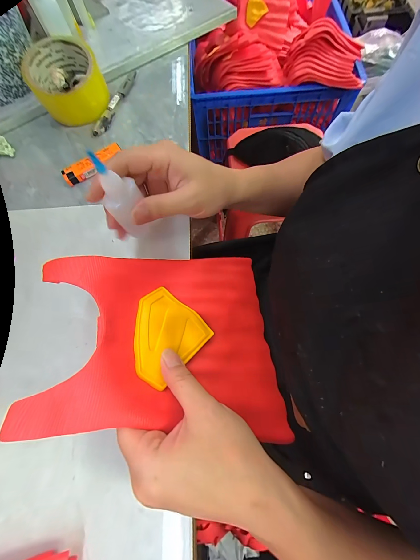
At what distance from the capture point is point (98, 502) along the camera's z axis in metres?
0.183

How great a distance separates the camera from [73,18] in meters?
0.385

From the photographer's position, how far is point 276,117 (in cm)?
92.1

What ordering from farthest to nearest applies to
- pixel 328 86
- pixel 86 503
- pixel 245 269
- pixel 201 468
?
pixel 328 86 → pixel 245 269 → pixel 86 503 → pixel 201 468

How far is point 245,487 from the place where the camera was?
0.130 meters

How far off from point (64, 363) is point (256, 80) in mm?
1055

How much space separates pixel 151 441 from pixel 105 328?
0.086m

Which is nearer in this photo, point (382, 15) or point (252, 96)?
point (252, 96)

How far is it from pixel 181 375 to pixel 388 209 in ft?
0.585

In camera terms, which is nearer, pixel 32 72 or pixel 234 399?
pixel 234 399

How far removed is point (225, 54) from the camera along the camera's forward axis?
0.838m

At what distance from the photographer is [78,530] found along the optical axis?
0.177 m

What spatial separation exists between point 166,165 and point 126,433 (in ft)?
0.651

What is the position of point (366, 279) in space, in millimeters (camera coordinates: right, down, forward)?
(94, 0, 137)

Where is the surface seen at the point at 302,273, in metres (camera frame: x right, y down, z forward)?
(0.070, -0.005, 0.173)

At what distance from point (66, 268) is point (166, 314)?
0.090 meters

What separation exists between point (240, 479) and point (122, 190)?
0.689 feet

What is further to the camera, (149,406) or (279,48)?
(279,48)

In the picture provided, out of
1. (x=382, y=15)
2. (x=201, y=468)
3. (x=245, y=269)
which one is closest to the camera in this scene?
(x=201, y=468)

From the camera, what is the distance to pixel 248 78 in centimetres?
83.0

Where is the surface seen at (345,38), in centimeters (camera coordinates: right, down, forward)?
(44.0, -78.4, 74.2)

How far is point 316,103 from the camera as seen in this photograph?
2.892 feet

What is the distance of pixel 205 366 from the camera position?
208 millimetres
